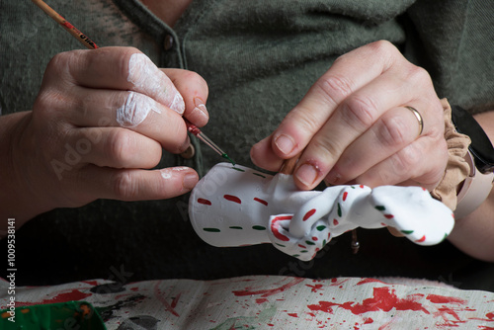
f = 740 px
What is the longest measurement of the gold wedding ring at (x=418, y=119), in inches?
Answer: Somewhere around 0.7 in.
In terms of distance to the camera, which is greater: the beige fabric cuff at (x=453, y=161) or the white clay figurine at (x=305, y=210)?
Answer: Probably the beige fabric cuff.
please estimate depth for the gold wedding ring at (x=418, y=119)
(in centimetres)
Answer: Depth: 48.9 cm.
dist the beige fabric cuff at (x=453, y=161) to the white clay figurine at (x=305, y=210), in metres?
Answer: About 0.157 m apart.
